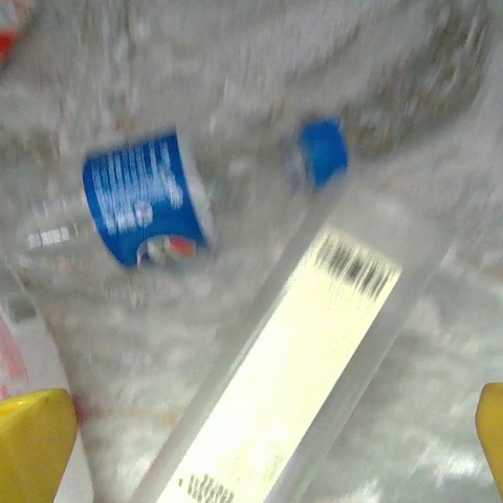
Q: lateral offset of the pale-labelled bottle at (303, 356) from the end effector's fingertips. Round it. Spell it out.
Right by one centimetre
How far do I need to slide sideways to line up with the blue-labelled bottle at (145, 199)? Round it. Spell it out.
Left by five centimetres
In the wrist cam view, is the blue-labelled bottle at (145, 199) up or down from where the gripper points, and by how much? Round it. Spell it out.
Up by two centimetres
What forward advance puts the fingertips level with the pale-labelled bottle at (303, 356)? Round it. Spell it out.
Five centimetres
